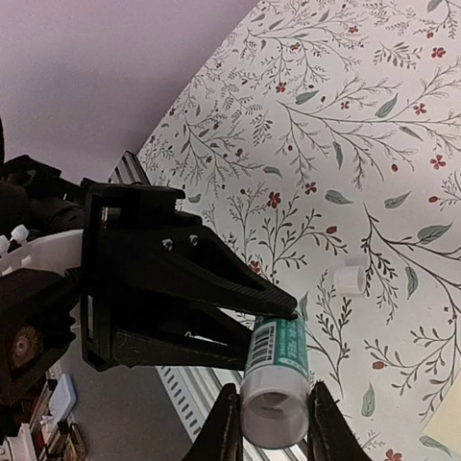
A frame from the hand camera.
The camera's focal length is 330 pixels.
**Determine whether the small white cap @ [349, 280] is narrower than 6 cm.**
Yep

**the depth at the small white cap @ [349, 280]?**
26.3 cm

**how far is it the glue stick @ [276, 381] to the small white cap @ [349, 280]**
18.8 cm

